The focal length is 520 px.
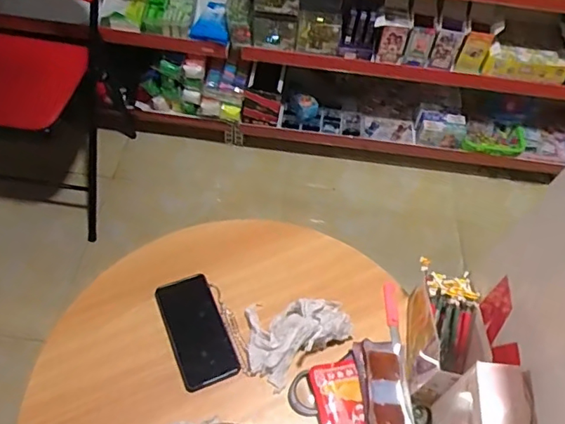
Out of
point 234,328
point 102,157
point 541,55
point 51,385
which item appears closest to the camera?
point 51,385

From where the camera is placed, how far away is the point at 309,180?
182.8cm

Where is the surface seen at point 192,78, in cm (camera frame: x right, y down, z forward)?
(-28.2, -42.0, 164.5)

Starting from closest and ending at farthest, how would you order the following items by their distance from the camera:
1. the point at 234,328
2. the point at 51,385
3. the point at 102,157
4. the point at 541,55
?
the point at 51,385, the point at 234,328, the point at 541,55, the point at 102,157

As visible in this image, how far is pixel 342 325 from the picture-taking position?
0.73 meters

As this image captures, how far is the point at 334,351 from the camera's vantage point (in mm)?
755

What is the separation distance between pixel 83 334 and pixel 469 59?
130.1 centimetres

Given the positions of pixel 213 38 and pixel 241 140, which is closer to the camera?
pixel 213 38

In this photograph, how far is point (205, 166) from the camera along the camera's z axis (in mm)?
1791

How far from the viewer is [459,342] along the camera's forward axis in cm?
72.1

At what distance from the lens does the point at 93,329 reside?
28.47 inches

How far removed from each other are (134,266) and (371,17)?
1.04m

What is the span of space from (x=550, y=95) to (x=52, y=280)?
5.214ft

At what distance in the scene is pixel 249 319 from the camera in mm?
758

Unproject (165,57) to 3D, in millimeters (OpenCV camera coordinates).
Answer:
(-360, -475, 1608)

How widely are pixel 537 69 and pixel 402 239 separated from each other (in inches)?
24.95

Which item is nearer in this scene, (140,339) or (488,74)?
(140,339)

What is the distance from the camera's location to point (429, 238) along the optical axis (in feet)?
5.05

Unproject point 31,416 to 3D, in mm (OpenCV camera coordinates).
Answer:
(-313, 255, 653)

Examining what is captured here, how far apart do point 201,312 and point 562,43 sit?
1340mm

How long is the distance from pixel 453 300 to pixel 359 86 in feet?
4.36

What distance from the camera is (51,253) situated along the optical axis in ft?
4.95

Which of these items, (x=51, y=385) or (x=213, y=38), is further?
(x=213, y=38)
